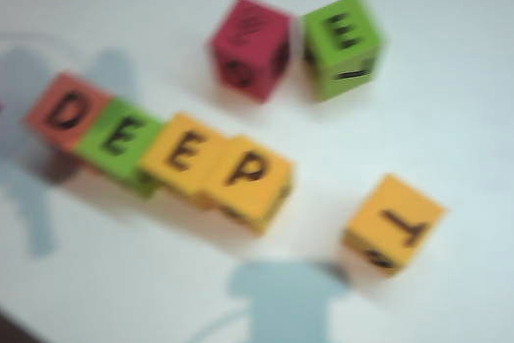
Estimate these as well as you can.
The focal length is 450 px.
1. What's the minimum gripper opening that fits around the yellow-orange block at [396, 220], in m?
Probably around 0.05 meters.
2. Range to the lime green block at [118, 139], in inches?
I'd say 13 inches.
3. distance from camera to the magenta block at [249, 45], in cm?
Roughly 35 centimeters from the viewpoint.
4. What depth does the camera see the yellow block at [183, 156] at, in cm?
The yellow block at [183, 156] sits about 33 centimeters away.
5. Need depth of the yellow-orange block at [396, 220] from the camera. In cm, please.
Estimated at 31 centimeters.
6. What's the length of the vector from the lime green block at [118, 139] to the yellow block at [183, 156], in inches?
About 2 inches, straight-line.
